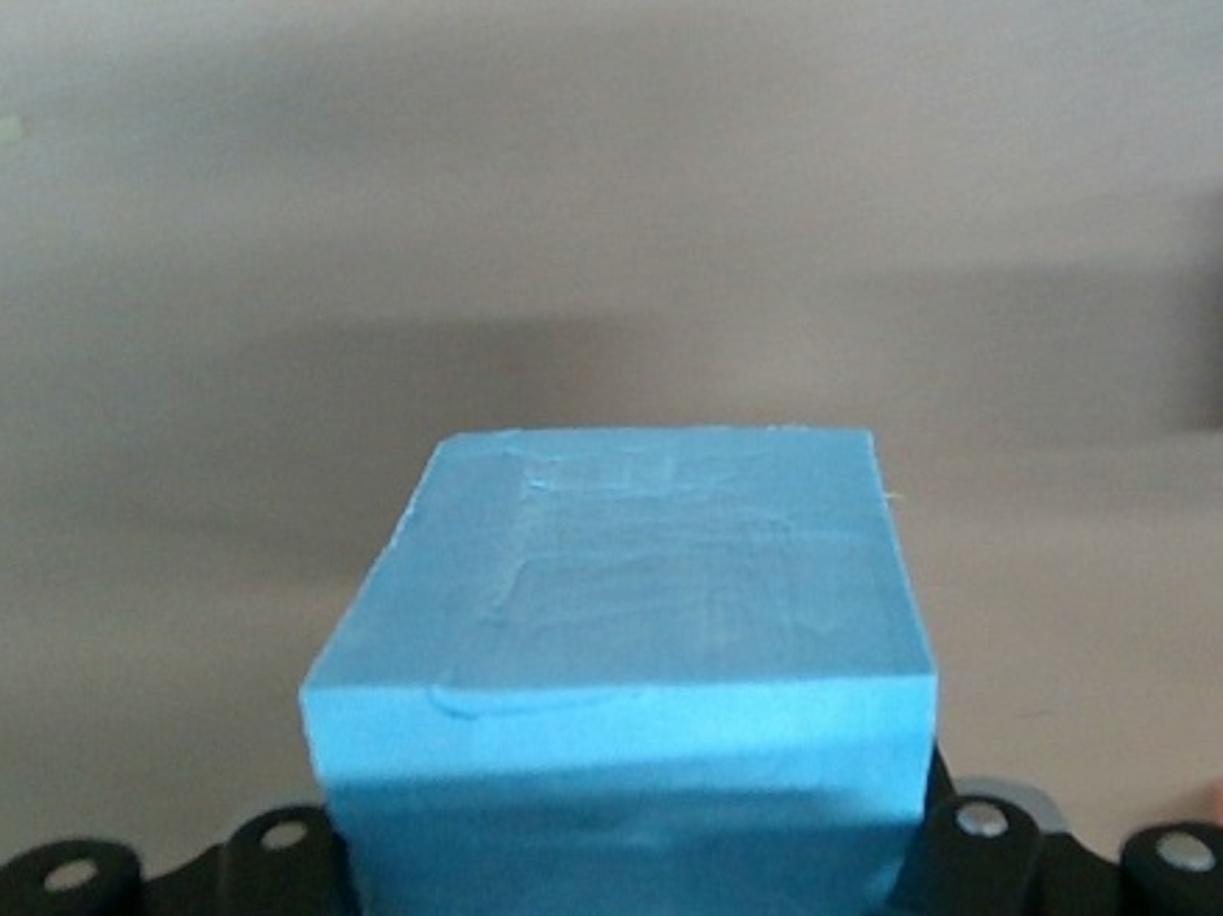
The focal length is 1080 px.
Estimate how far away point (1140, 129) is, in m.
0.257
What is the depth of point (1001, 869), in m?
0.105
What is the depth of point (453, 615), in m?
0.122
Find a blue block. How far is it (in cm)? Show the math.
Location: (624, 688)
Edge pixels: (302, 707), (934, 707)
Apparent span = 934 − 302 = 632 px
Real span ≈ 6.5 cm
Depth = focal length × real span ÷ apparent span = 1080 × 6.5 ÷ 632 = 11.1 cm
